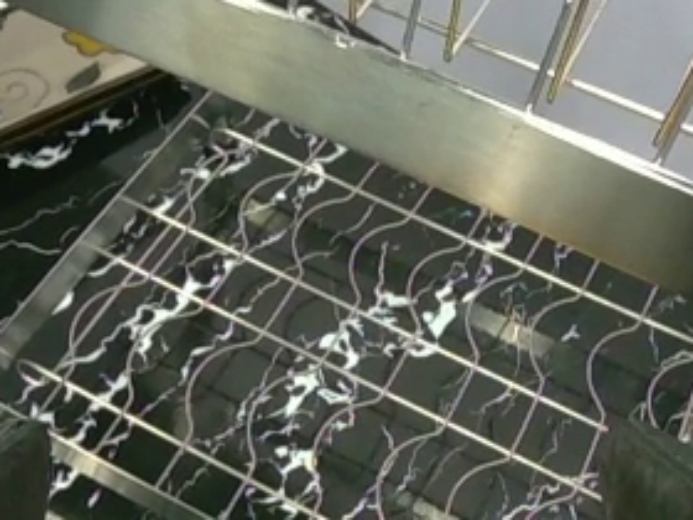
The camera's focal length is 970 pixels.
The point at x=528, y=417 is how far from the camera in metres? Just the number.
0.583

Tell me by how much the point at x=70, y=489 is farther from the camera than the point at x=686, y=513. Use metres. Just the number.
0.414

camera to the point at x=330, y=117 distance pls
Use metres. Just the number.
0.230

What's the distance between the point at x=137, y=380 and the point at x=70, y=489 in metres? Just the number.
0.077

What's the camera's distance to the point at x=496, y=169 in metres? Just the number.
0.217

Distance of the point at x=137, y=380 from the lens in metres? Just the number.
0.573

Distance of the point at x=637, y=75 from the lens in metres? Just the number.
0.640

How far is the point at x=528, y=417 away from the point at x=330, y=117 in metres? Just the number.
0.392

